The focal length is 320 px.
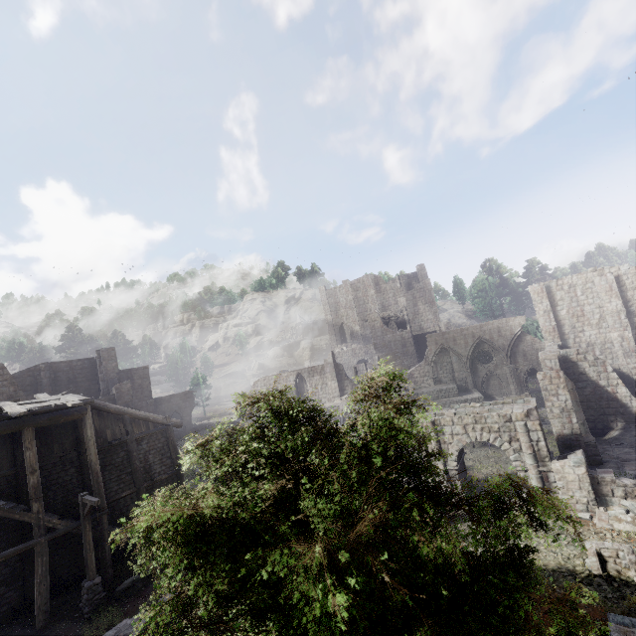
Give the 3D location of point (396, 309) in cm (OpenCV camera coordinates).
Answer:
(1340, -145, 5462)

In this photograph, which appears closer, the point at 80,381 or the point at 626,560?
the point at 626,560

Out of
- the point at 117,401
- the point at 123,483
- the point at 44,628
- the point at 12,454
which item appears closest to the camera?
the point at 44,628

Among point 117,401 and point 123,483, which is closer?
point 123,483

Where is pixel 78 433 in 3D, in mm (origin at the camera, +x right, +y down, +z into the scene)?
(-13042, 6291, 17281)

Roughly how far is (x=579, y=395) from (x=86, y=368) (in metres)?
46.4

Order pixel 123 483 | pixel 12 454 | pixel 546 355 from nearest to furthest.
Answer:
pixel 12 454
pixel 123 483
pixel 546 355

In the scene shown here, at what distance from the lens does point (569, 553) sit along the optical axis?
493 inches

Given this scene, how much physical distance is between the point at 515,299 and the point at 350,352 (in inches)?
1713

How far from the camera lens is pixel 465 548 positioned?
520 cm

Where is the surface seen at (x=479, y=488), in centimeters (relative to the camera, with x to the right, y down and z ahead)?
(974, 1028, 1919)

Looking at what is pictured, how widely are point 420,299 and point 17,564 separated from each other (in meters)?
55.4

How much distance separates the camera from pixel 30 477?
45.6 ft

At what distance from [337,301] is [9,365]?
257 ft

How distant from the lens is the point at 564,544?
1310cm

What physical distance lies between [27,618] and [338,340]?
5160cm

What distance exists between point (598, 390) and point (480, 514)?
23456 mm

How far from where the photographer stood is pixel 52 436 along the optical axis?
1647 cm

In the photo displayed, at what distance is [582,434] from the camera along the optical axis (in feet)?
60.3

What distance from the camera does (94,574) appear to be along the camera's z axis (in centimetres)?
1370

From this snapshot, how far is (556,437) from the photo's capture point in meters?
18.9

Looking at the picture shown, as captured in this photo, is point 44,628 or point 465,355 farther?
point 465,355

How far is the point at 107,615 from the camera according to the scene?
12688 millimetres
